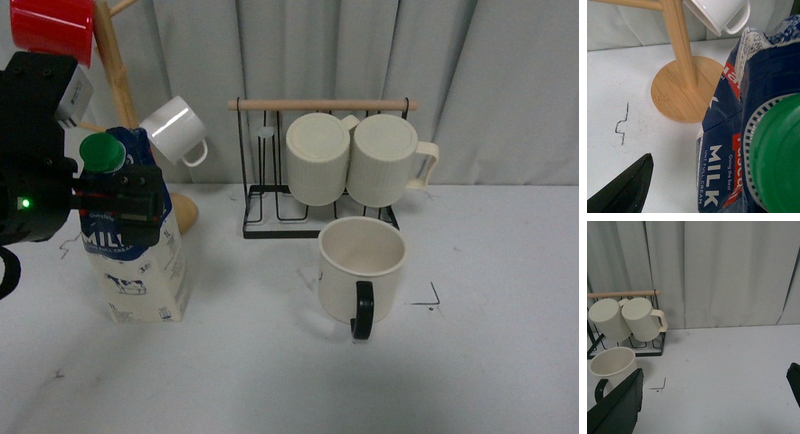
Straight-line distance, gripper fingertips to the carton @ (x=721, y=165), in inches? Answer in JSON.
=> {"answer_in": 0.7}
